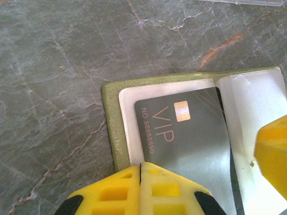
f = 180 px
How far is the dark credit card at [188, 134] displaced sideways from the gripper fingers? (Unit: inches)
Right: 1.0 in
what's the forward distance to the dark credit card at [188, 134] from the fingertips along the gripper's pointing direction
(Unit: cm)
1.8 cm
